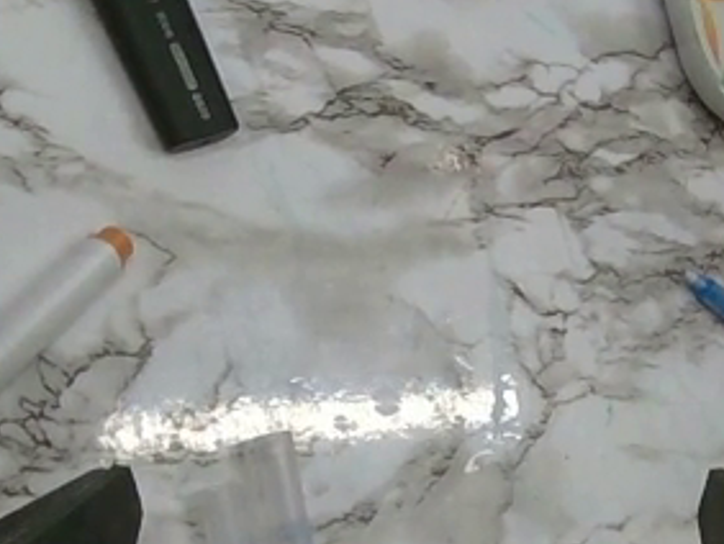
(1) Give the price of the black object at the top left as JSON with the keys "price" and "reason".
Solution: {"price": null, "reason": "The price can't be told from the photo."}
(2) Figure out the depth difference between the surface at (x=632, y=257) and the closer surface at (x=211, y=437)
Report lengths in centimetres. Round it. Number only.
Solution: 9
(3) Which lies at a shorter distance from the camera: the surface at (x=599, y=493) or the surface at (x=206, y=424)?
Solution: surface at (x=206, y=424)
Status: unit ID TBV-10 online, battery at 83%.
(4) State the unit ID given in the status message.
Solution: The unit ID is TBV-10.
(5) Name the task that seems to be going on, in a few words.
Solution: Possibly picking up a clear plastic item
(6) Which sits further from the lens, the tabletop at (x=481, y=206) or the surface at (x=109, y=109)?
Solution: tabletop at (x=481, y=206)
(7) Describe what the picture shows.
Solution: A marble-patterned surface holds a black object, a white cylinder with an orange end, a blue-tipped item and some shiny clear plastic, with dark gripper fingers at the lower corners.
(8) What's the spatial distance between the tabletop at (x=481, y=206) and the surface at (x=211, y=437)? Report lengths in centimetres. Round it. Number only.
Solution: 13
